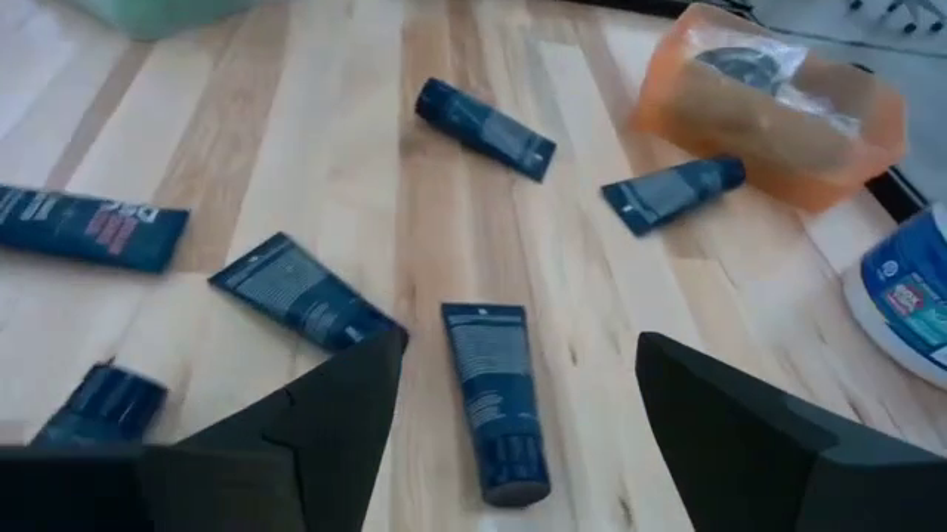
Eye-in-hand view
Query: If I poke the orange bin @ (x=810, y=127) on its right side, will it slide toward the centre of the photo?
Result: Yes
Query: To tow the orange bin @ (x=810, y=127) closer to the centre of the photo, which side of it should the rope be tied to, right or left?
Result: Left
